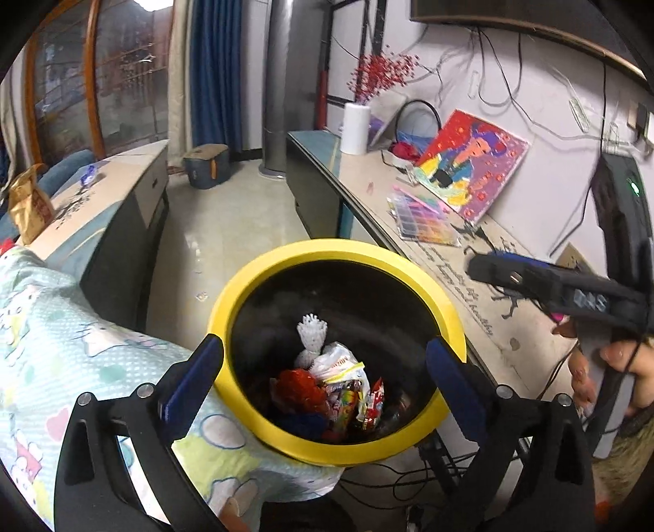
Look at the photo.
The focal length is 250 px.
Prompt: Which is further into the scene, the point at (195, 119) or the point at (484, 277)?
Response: the point at (195, 119)

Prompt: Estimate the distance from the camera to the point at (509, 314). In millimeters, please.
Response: approx. 367 mm

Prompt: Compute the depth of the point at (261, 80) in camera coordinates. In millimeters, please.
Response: approx. 1474 mm

